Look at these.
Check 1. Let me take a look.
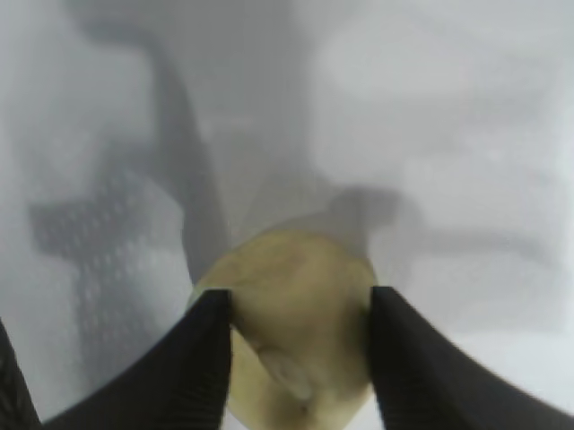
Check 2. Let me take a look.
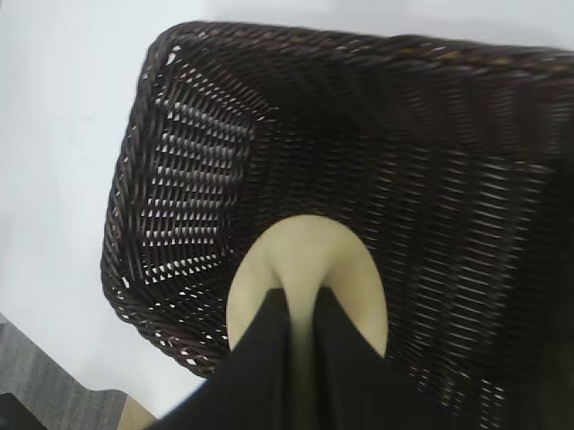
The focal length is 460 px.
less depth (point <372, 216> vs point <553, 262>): point <553, 262>
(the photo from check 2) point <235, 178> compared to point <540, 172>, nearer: point <540, 172>
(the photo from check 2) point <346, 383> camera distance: 7.5 centimetres
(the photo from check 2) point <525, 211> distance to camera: 27.5 centimetres
